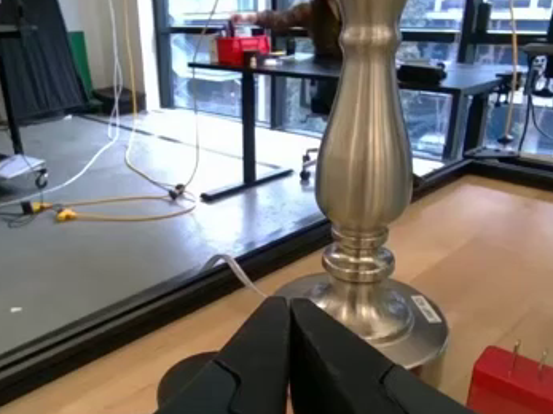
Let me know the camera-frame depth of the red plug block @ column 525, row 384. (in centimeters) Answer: 27.0
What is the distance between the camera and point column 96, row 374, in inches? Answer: 13.5
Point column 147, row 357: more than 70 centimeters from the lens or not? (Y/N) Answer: N.
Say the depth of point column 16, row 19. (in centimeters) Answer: 286.6
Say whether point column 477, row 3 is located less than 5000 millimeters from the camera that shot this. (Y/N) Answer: Y.
